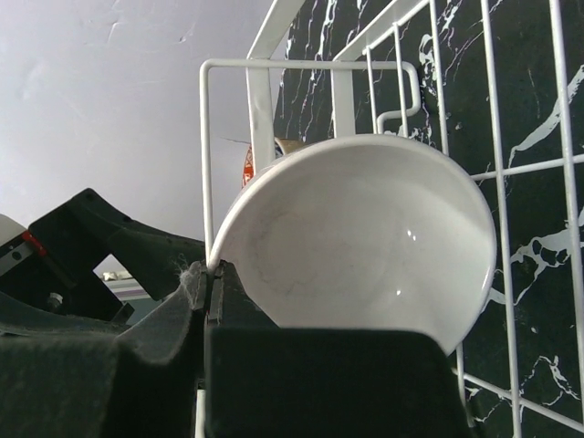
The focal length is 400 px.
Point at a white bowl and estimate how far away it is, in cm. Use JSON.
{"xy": [355, 239], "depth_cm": 18.7}
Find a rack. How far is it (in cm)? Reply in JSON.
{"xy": [382, 29], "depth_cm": 21.0}
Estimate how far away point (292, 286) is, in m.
0.193
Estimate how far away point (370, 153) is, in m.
0.153
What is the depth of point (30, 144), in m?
0.560
